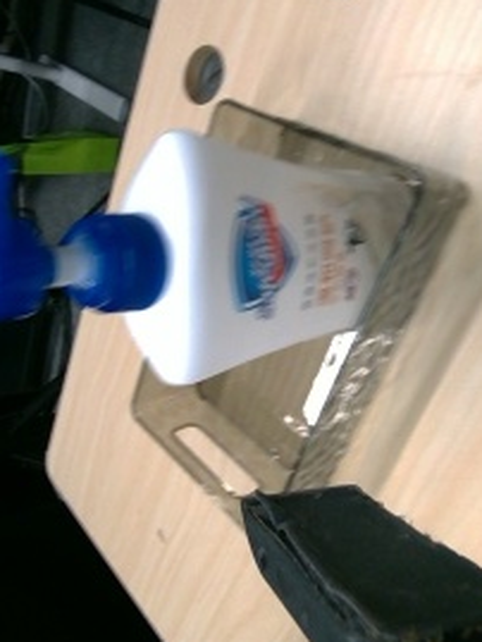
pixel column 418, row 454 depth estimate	36.0 centimeters.
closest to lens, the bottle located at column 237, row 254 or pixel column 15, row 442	The bottle located at column 237, row 254.
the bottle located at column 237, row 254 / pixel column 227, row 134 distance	18.1 centimeters.
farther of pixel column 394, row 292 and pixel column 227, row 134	Pixel column 227, row 134.
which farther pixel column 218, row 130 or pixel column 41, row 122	Pixel column 41, row 122.
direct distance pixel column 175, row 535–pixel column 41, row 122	172.1 centimeters.
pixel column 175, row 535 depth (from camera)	55.1 centimeters.
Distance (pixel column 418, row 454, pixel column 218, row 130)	25.7 centimeters.
